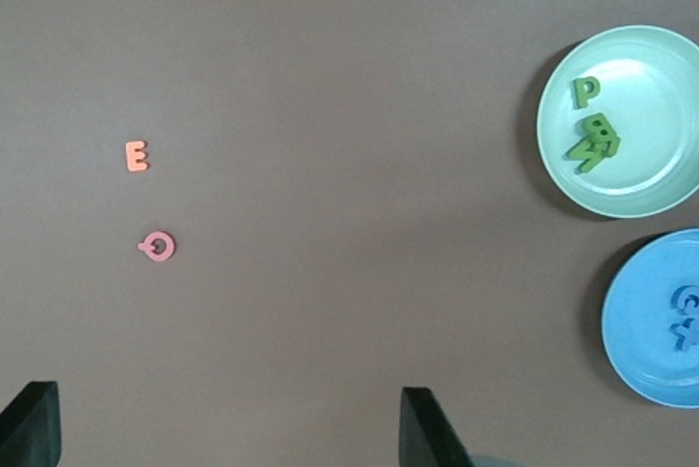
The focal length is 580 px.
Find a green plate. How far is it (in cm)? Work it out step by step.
Pixel: (633, 107)
Edge pixels: (633, 26), (633, 216)
Apparent span = 216 − 26 = 190 px
True span ≈ 19.7 cm
Depth = focal length × true span / apparent span = 580 × 19.7 / 190 = 60.1 cm
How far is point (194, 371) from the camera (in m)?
0.656
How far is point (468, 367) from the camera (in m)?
0.649
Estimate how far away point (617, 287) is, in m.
0.621
